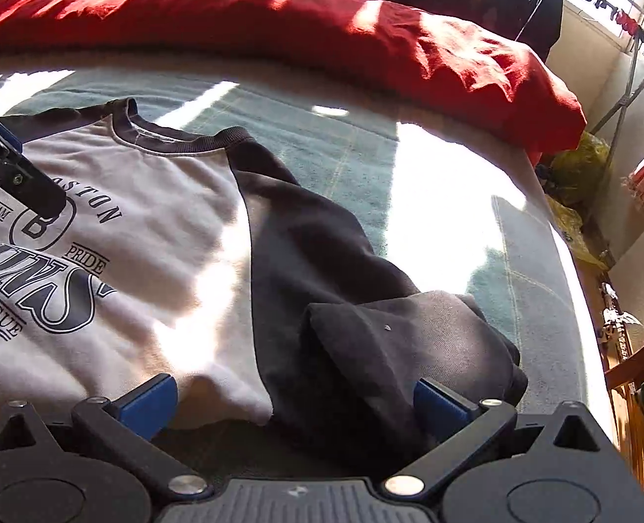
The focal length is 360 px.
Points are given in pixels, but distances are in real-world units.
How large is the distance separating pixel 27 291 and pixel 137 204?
116 millimetres

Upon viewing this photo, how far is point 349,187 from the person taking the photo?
36.3cm

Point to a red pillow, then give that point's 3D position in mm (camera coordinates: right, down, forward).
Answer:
[259, 29], at (-98, -403, 535)

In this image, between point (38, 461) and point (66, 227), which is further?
point (66, 227)

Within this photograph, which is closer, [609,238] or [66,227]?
[66,227]

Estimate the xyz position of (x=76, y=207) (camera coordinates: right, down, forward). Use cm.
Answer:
(-19.4, -4.7, 24.3)

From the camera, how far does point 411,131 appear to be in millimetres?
502

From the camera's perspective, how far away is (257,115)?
426mm

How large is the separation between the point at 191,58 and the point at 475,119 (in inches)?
20.09

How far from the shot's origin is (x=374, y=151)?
16.97 inches

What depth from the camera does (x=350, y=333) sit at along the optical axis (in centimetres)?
17.9

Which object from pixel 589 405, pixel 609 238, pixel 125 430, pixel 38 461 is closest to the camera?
pixel 38 461

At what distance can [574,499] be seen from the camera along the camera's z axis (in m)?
0.043

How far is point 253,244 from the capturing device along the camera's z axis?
0.871 ft

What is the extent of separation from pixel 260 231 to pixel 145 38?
574 mm

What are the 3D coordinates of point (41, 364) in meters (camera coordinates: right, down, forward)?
(-0.145, 0.051, 0.144)

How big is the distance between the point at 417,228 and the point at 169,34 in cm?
57.8

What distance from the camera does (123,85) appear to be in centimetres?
44.3
